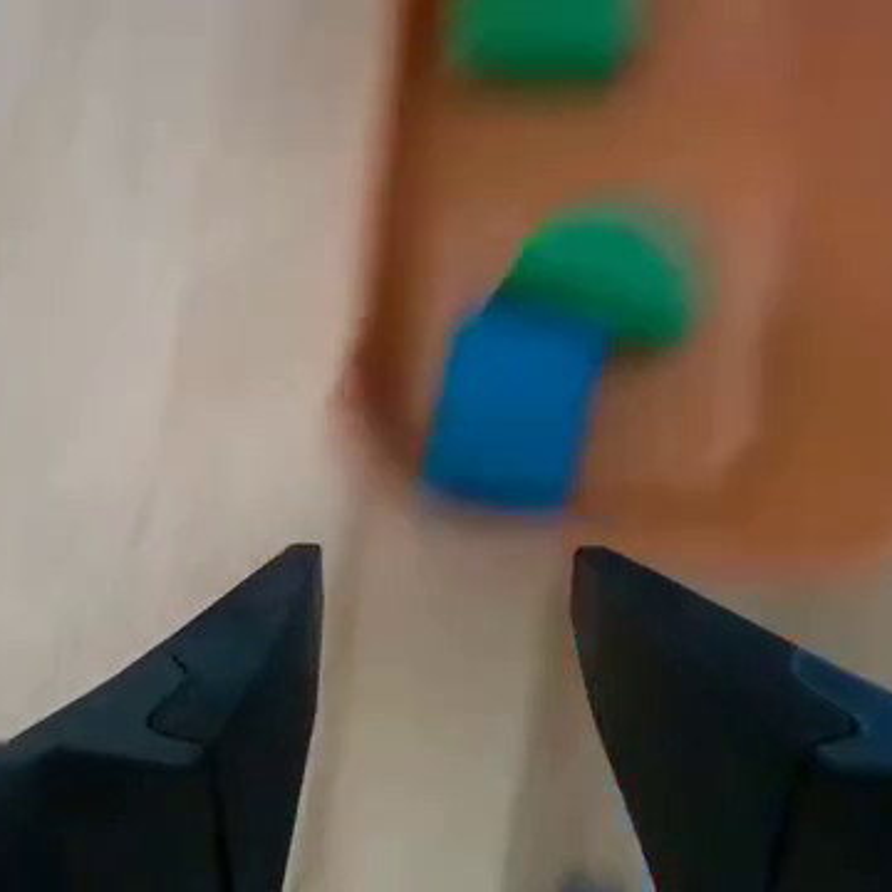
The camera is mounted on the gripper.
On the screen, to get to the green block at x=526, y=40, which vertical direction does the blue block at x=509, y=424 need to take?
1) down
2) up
2
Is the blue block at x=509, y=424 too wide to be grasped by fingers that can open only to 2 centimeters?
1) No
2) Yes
2
